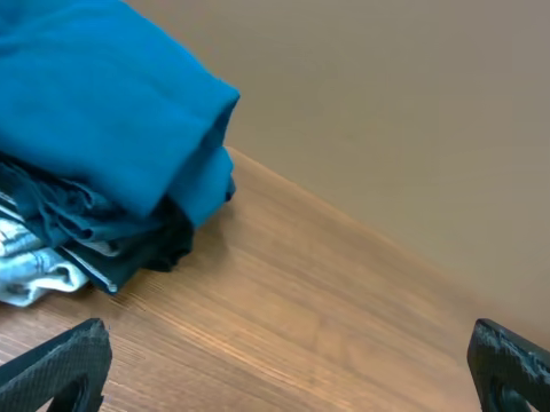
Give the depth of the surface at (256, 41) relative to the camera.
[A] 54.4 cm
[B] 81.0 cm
A
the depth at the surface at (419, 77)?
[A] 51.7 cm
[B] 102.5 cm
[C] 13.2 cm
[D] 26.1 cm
A
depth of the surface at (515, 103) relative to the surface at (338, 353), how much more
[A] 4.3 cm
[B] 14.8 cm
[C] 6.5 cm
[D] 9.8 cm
B
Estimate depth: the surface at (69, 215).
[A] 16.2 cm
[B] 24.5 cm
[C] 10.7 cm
B
